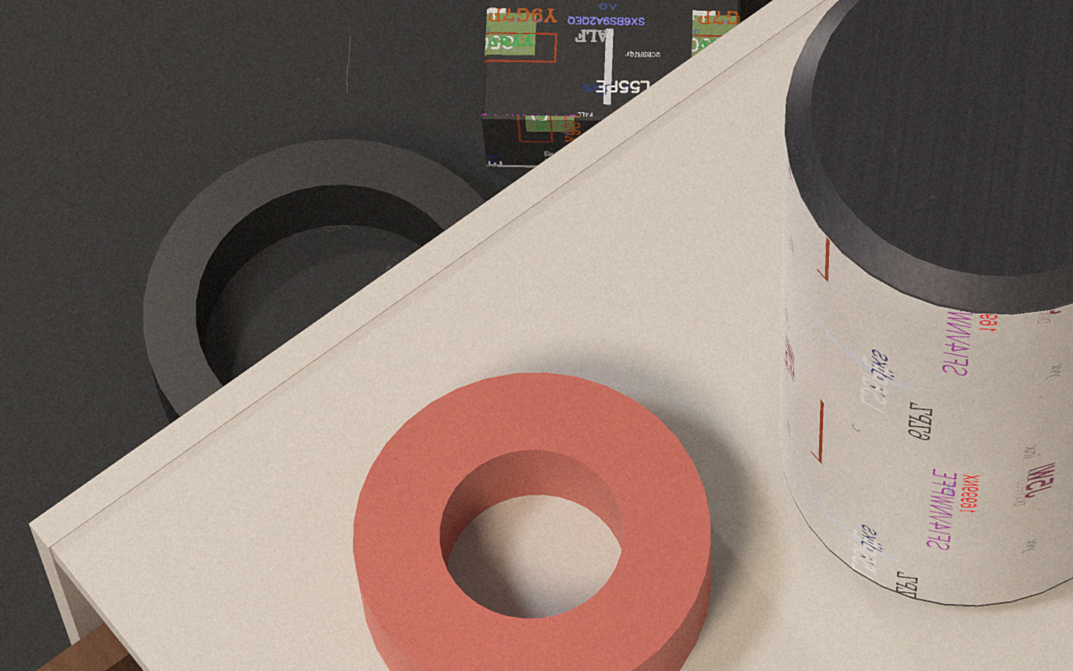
Query: Need depth of pixel (826, 446) from the camera.
Result: Approx. 747 millimetres
Query: Camera-to-pixel (126, 522) range?
Result: Approx. 795 millimetres
Query: Of pixel (350, 341) and pixel (579, 101), which has the smaller depth?
Result: Pixel (350, 341)
Query: the depth at pixel (340, 208)?
Result: Approx. 1249 millimetres
Query: Between pixel (740, 664) and pixel (526, 24), which is nearer the lens?
Result: Pixel (740, 664)
Query: how far away is pixel (826, 446) from pixel (579, 101)
Result: Approx. 501 millimetres
Query: How far is pixel (740, 664) from pixel (350, 341)?
Result: Approx. 95 millimetres
